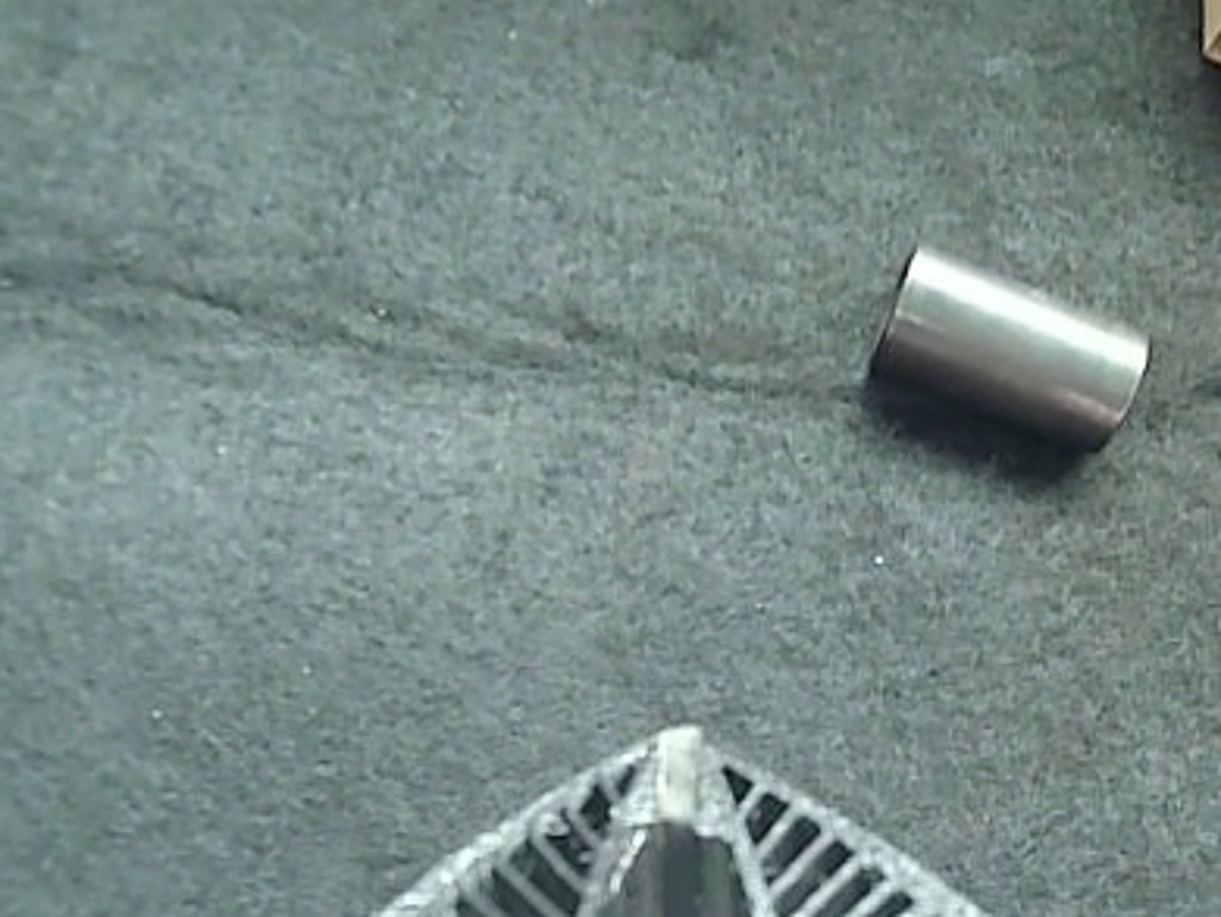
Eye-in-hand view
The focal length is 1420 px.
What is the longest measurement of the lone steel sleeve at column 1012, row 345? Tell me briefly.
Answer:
Roughly 33 millimeters at its longest.
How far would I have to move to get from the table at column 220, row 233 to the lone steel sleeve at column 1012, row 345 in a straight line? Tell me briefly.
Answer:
It comes to 100 millimeters.
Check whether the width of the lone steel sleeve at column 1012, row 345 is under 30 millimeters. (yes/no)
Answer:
yes
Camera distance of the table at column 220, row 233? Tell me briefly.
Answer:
I'd say 178 millimeters.
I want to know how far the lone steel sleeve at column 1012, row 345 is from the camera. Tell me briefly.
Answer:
Roughly 181 millimeters.
